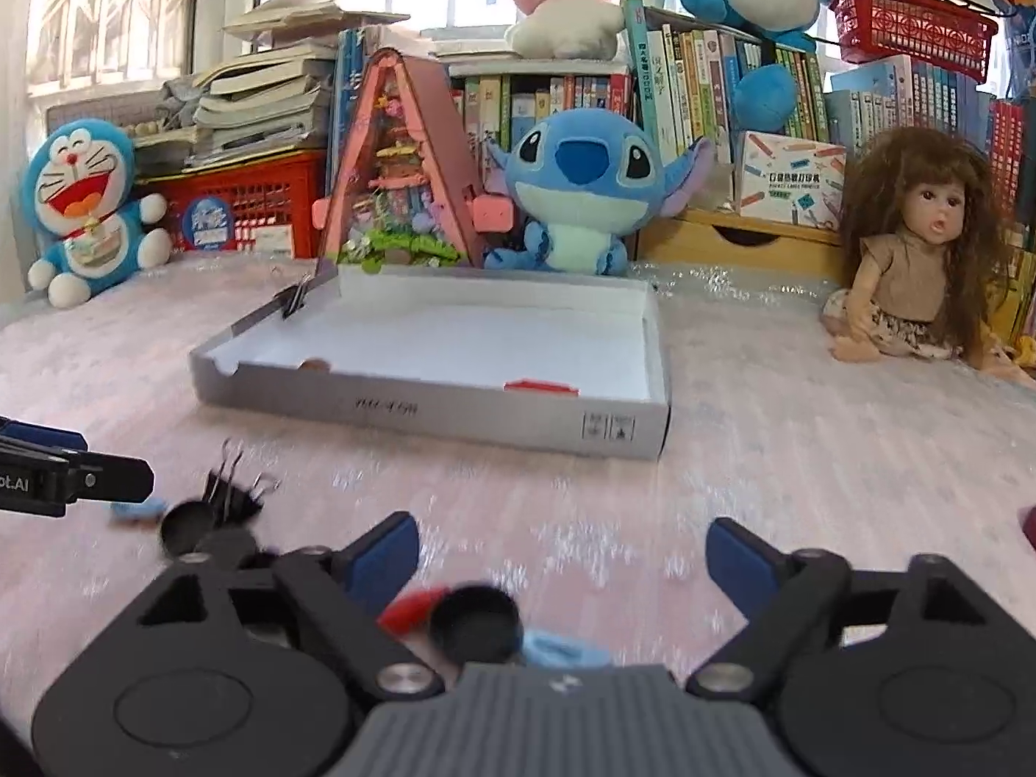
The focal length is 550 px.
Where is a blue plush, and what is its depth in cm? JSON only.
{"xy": [587, 175], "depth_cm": 45.2}
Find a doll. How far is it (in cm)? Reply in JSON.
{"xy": [918, 225], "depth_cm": 41.7}
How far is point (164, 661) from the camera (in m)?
0.048
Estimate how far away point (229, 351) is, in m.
0.335
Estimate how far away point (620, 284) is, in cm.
47.8
